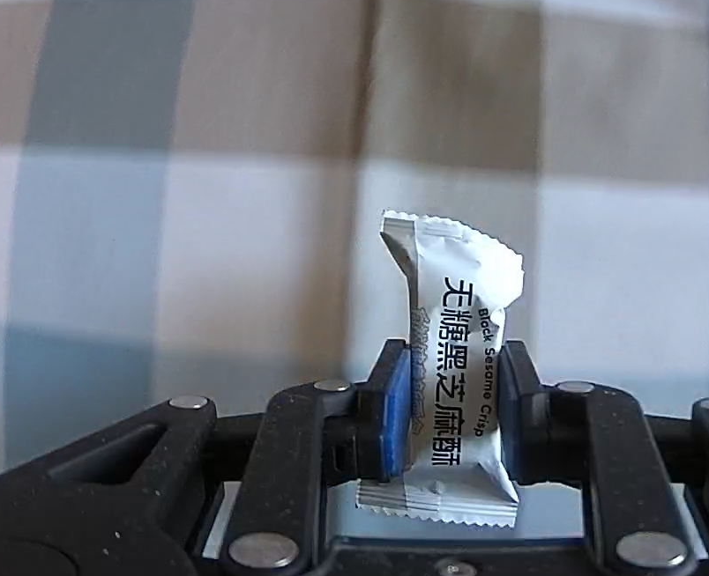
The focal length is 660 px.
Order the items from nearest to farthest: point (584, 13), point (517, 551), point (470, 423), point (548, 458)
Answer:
point (517, 551)
point (548, 458)
point (470, 423)
point (584, 13)

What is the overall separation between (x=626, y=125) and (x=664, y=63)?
0.03m

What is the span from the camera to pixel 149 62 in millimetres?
218

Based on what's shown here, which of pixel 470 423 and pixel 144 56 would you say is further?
pixel 144 56

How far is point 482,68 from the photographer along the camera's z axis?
0.678ft

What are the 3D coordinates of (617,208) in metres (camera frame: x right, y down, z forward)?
(0.086, -0.025, 0.202)

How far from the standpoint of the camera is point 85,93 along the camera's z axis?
21.9cm

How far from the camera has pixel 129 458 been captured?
0.09 m

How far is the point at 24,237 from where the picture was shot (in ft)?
0.72

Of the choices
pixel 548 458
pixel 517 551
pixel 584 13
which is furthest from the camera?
pixel 584 13

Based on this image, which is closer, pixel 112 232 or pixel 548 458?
pixel 548 458

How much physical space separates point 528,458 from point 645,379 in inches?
4.54

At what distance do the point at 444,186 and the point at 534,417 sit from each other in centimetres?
11.4

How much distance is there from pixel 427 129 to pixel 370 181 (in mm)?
25

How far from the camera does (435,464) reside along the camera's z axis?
5.60 inches

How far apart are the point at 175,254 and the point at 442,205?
0.296 ft

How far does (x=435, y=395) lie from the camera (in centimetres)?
14.0

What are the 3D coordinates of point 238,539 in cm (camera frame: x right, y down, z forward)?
(-1.3, 2.8, 6.8)

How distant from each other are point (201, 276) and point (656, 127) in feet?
0.53

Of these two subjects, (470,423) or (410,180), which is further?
(410,180)

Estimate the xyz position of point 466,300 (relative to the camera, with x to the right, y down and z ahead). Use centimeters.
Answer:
(2.4, 0.3, 13.8)

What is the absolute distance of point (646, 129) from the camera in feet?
0.66

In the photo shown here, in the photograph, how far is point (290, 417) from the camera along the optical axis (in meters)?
0.10
